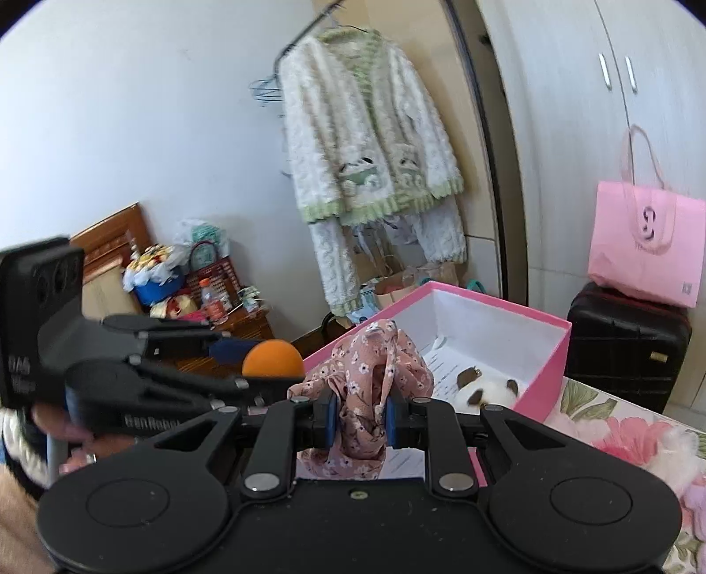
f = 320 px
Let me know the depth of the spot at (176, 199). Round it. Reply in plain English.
About 1.18 m.

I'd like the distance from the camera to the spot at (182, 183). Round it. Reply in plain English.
Looks like 1.17 m.

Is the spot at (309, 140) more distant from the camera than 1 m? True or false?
False.

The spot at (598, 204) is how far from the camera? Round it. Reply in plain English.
It's 0.62 m away.

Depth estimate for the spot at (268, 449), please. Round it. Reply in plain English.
Estimated at 0.07 m.

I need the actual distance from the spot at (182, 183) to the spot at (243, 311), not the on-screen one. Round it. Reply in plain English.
~0.63 m

